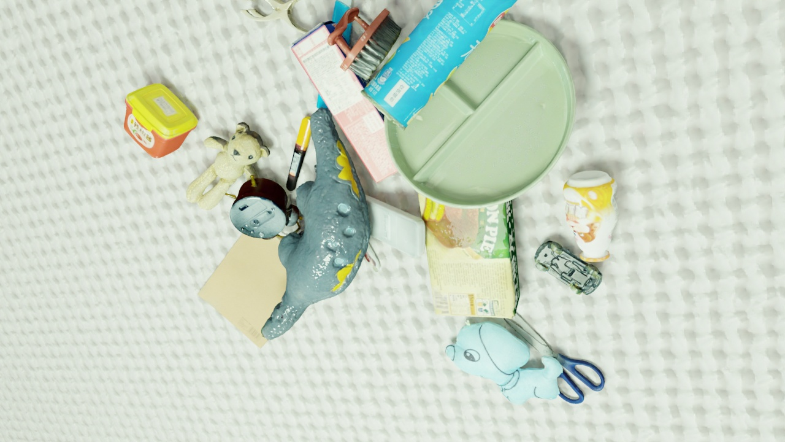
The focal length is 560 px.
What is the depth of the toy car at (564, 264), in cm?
74.4
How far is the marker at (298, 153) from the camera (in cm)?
83.1
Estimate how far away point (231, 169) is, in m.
0.819
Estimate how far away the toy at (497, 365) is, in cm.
81.9
